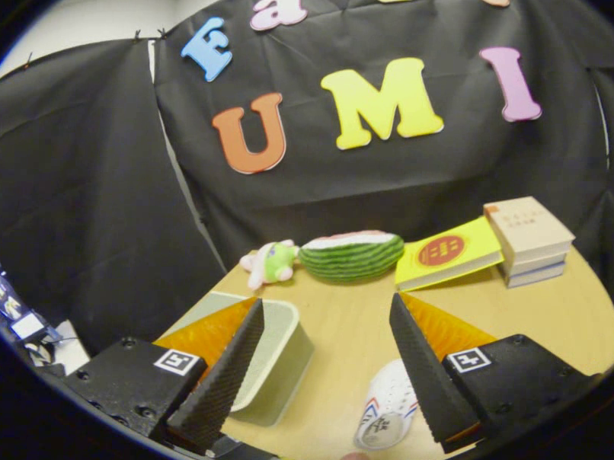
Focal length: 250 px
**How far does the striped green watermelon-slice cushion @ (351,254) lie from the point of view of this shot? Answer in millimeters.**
596 millimeters

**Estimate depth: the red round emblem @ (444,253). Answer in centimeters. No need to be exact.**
55 centimeters

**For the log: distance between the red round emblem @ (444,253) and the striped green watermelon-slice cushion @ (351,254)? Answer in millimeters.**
236 millimeters

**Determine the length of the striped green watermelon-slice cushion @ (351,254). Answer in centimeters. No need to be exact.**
28 centimeters

